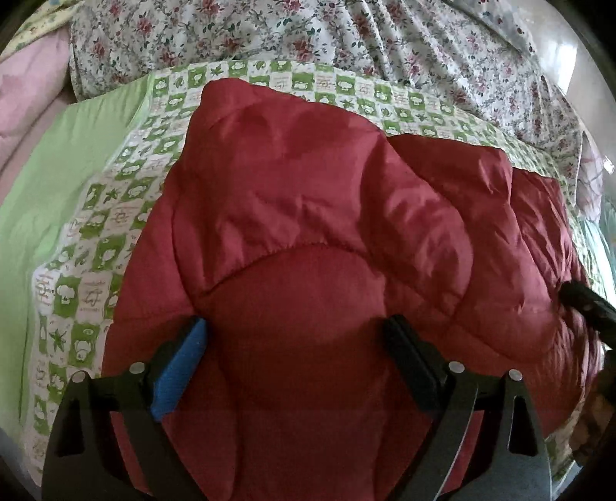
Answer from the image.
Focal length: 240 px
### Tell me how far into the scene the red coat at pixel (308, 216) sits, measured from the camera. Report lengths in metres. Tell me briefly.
Estimated at 0.112 metres.

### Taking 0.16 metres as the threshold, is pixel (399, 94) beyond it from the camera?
yes

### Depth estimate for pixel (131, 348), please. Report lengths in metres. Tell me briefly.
0.086 metres from the camera.

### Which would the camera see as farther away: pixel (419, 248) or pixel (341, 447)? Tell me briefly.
Pixel (419, 248) is further.

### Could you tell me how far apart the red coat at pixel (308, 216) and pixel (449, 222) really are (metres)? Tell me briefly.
It's about 0.085 metres.

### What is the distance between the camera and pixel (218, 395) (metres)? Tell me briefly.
Somewhere near 0.088 metres.

